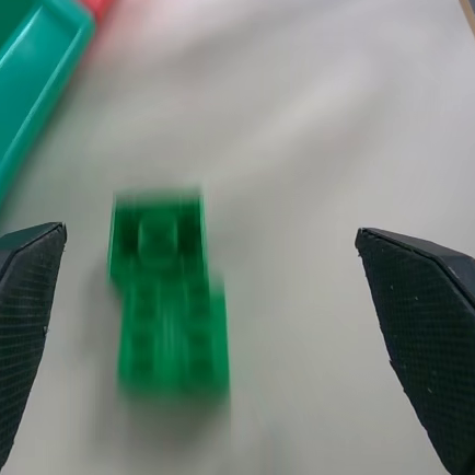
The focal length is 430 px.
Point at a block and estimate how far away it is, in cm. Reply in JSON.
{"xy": [166, 300], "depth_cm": 14.3}
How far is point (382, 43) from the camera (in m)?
0.225
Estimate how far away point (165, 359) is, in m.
0.131
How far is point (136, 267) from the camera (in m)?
0.153
